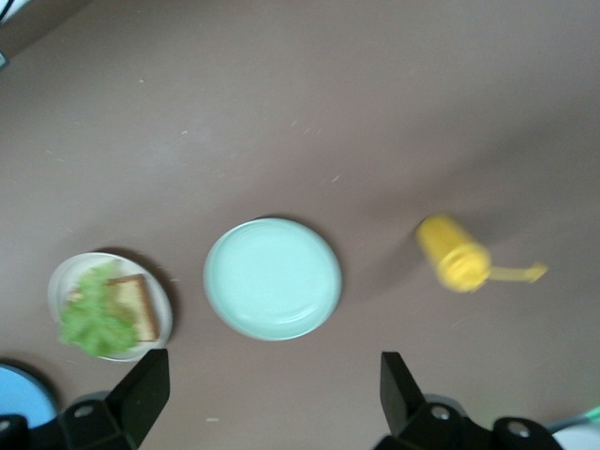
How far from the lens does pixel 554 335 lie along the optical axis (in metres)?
0.553

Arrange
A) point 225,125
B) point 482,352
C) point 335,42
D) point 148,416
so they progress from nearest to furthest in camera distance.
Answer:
1. point 148,416
2. point 335,42
3. point 225,125
4. point 482,352

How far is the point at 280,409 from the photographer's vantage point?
64.6 cm

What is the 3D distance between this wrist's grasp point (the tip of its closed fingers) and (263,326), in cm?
43.3

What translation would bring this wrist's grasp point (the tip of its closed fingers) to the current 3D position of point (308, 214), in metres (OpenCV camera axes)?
(0.020, -0.078, 0.366)

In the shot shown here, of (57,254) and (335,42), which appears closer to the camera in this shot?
(335,42)

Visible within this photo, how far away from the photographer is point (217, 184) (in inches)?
20.84

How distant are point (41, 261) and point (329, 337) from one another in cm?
49.4

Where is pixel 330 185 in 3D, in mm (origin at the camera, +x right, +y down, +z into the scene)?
(40, -59, 514)

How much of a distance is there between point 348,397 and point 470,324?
0.240 meters

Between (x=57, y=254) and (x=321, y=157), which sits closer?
(x=321, y=157)

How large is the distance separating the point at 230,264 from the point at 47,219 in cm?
30.4

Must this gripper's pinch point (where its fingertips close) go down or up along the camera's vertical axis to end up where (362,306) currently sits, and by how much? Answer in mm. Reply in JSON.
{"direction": "down", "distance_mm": 65}

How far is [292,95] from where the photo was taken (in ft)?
1.581

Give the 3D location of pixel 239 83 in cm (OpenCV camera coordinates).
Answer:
(-8.4, -19.1, 48.4)

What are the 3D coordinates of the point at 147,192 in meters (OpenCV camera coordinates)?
(-0.232, -0.051, 0.543)

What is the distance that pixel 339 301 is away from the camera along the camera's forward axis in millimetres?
569

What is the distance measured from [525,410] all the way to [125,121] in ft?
2.557

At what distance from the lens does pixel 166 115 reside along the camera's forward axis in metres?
0.506

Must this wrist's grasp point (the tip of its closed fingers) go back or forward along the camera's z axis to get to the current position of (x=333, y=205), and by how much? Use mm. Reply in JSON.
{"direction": "forward", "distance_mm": 359}

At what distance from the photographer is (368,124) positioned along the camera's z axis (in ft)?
1.587

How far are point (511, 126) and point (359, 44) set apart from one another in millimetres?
223

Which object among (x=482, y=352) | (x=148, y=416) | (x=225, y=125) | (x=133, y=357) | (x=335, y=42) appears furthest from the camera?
(x=133, y=357)

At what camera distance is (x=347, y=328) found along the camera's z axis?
0.583 meters

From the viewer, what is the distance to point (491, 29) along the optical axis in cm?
43.7

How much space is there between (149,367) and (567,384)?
2.256ft

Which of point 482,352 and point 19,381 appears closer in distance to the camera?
point 482,352
